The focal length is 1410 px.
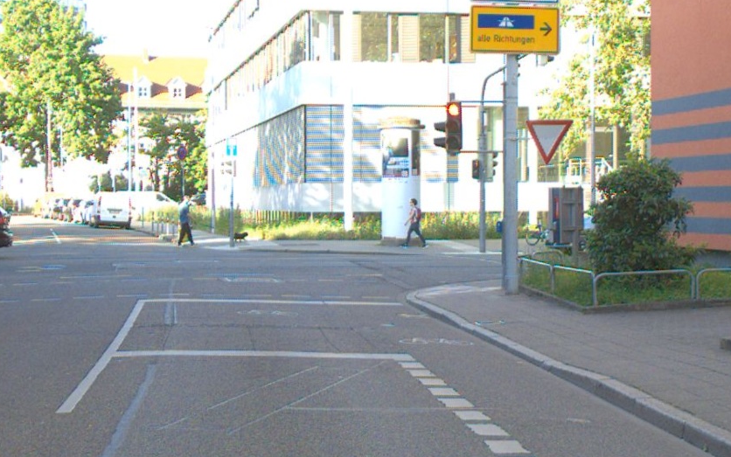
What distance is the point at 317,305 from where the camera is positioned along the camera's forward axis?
2263cm

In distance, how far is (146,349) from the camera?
15.1 meters

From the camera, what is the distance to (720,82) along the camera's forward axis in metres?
26.3

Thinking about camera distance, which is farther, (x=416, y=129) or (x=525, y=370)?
(x=416, y=129)

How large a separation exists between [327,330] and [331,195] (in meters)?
41.0

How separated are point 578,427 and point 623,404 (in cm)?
161

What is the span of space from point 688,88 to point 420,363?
48.8 feet

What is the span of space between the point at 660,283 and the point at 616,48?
971 inches

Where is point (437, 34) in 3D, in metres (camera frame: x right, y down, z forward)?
(3.35, -8.55, 65.23)

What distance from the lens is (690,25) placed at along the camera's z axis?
27.5 metres

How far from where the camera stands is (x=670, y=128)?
2857cm

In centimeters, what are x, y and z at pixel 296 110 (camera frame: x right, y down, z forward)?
(-295, -485, 6075)

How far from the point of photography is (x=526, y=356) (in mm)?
15319

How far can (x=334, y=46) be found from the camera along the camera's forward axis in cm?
5903

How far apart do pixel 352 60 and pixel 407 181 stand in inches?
336

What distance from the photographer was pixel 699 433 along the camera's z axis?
9857mm

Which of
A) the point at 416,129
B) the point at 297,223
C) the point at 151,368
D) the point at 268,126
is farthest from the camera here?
the point at 268,126

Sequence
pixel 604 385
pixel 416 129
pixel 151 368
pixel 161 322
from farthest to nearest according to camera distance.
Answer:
pixel 416 129, pixel 161 322, pixel 151 368, pixel 604 385

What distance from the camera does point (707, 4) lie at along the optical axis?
87.6 feet

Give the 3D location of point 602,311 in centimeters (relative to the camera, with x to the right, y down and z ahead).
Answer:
(327, 109, 1958)

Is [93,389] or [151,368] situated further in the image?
[151,368]

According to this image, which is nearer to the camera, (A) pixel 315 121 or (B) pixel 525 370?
(B) pixel 525 370

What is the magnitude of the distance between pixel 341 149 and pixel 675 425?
161ft
